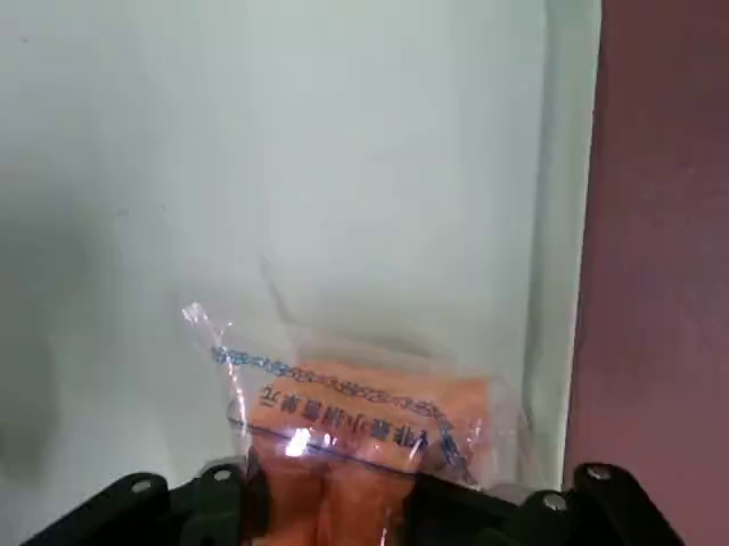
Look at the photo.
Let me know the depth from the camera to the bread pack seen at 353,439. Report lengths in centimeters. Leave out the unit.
11.7

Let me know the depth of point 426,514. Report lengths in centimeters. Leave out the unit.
8.4

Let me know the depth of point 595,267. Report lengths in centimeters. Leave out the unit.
16.2

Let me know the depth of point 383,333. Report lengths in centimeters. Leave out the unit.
16.7

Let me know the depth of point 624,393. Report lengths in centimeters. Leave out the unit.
16.7

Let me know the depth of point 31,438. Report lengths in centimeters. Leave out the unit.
18.1

